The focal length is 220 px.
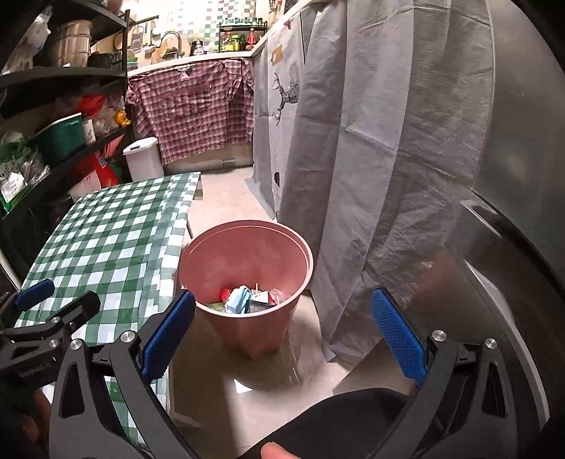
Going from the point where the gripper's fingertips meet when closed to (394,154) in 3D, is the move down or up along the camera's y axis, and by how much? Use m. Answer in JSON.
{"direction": "up", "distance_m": 0.128}

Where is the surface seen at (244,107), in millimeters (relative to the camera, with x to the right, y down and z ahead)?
(-241, -787, 1196)

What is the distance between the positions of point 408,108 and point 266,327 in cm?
37.4

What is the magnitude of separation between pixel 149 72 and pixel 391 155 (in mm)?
1443

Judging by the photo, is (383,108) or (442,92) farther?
(383,108)

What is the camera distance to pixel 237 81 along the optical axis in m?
1.052

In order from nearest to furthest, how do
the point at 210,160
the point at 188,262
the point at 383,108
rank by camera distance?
the point at 383,108, the point at 188,262, the point at 210,160

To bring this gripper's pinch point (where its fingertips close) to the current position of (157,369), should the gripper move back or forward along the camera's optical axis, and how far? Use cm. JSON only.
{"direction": "back", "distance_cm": 6.9}

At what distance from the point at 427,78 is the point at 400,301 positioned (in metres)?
0.290

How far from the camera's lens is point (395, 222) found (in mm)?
247

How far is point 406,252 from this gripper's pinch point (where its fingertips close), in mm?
194

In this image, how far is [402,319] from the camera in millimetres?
80

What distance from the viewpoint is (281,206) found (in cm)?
56.0

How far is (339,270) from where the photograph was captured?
0.410 m

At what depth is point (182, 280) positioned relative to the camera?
1.080 ft

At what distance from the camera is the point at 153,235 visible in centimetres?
37.6

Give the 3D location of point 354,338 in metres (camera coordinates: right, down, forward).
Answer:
(0.148, 0.218, 0.387)

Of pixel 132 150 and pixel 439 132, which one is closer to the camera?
pixel 439 132

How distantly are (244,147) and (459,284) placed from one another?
1485 mm

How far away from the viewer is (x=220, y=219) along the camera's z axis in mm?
989

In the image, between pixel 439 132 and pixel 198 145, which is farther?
pixel 198 145

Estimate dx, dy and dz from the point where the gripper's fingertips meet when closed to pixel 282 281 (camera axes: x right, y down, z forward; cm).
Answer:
(-0.1, 8.4, 38.8)

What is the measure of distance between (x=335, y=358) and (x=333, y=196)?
410mm

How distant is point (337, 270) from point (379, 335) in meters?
0.154

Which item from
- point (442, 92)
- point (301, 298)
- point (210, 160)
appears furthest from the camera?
point (210, 160)

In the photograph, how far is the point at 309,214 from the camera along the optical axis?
1.657 ft

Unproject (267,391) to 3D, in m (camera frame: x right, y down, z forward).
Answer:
(-0.037, 0.389, 0.422)
